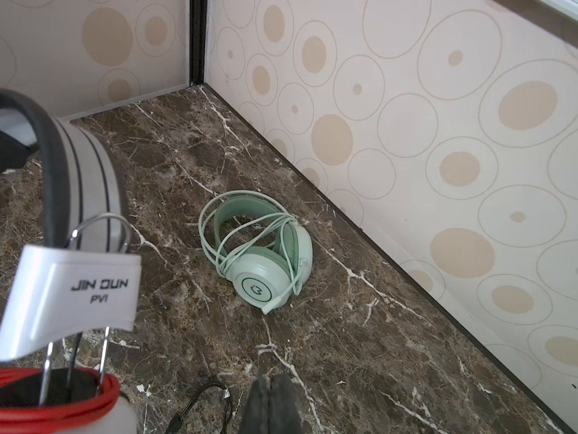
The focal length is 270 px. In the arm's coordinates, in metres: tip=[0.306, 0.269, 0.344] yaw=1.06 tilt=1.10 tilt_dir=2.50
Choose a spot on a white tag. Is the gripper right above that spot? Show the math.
White tag: at (74, 289)
Where the gripper would land: (205, 426)
Error right in the image ~ -0.071 m
Error up in the image ~ 0.029 m
Image right, in the arm's axes = (cos(yaw), sin(yaw)) = (cos(1.06), sin(1.06)) = (0.489, 0.872)
Image up, in the arm's axes = (-sin(yaw), cos(yaw)) = (-0.872, 0.489)
Move = error right * image right + error up * image up = -0.071 * (0.489, 0.872) + 0.029 * (-0.872, 0.489) = (-0.060, -0.048) m
Target = tip + move = (0.306, 0.269) + (-0.060, -0.048) = (0.246, 0.221) m
Length of the move = sqrt((-0.060)**2 + (-0.048)**2) = 0.077 m
Lined up (within 0.02 m)? 0.077 >= 0.02, so no
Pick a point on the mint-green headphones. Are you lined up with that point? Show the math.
Mint-green headphones: at (269, 272)
Where the gripper would land: (205, 426)
Error right in the image ~ 0.061 m
Error up in the image ~ 0.169 m
Image right, in the arm's axes = (cos(yaw), sin(yaw)) = (cos(1.06), sin(1.06)) = (0.489, 0.872)
Image up, in the arm's axes = (-sin(yaw), cos(yaw)) = (-0.872, 0.489)
Move = error right * image right + error up * image up = 0.061 * (0.489, 0.872) + 0.169 * (-0.872, 0.489) = (-0.118, 0.136) m
Target = tip + move = (0.306, 0.269) + (-0.118, 0.136) = (0.188, 0.405) m
Length of the move = sqrt((-0.118)**2 + 0.136**2) = 0.180 m
Lined up (within 0.02 m)? 0.180 >= 0.02, so no
